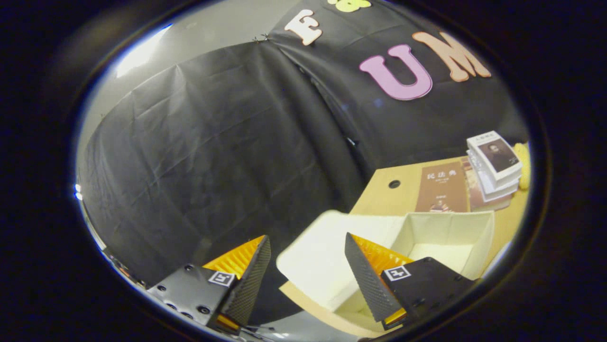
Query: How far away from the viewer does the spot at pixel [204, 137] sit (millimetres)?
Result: 625 mm
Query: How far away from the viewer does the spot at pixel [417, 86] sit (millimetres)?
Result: 463 mm
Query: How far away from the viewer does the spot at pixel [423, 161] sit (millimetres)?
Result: 674 mm
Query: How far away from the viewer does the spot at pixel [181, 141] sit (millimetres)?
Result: 573 mm
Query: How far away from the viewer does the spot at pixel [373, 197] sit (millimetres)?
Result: 638 mm
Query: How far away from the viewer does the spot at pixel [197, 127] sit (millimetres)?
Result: 607 mm
